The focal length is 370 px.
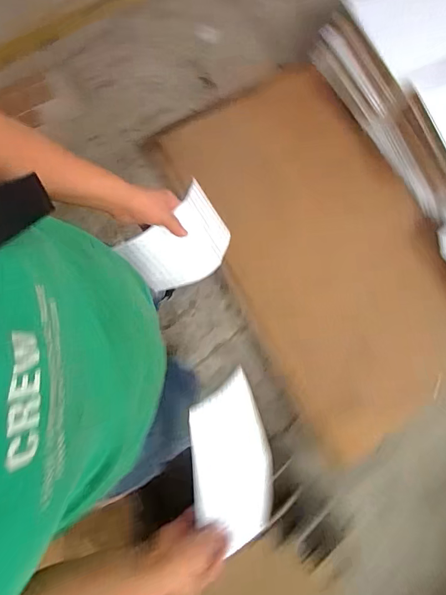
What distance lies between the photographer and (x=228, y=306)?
141.5 centimetres

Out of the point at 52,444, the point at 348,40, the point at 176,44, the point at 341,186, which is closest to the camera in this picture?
the point at 52,444

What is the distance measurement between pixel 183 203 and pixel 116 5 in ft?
6.05

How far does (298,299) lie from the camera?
1.39 meters

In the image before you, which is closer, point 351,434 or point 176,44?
point 351,434

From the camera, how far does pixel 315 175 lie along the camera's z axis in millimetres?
1332

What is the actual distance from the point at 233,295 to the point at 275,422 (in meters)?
0.44

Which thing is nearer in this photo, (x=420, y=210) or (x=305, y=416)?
(x=420, y=210)

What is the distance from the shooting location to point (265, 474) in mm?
668

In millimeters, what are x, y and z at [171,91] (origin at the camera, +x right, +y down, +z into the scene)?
(-241, -931, 1506)

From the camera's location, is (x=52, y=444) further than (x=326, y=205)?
No

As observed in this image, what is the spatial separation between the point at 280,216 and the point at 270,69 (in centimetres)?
67.0

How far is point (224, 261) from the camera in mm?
1451

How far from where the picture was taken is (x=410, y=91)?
957 millimetres

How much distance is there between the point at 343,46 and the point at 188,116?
0.67 meters

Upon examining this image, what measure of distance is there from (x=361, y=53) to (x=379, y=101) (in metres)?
0.17

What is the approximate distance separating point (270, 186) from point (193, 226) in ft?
2.98

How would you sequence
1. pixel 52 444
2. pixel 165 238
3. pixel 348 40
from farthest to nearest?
pixel 348 40 → pixel 165 238 → pixel 52 444

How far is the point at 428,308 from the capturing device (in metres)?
1.20

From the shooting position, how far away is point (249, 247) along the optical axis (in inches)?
56.99

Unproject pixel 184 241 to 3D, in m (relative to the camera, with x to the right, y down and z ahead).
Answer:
(-0.060, -0.095, 0.587)

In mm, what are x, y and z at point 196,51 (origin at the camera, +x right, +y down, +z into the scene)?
(-137, -1161, 1513)

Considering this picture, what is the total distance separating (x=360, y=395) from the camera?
1.24m
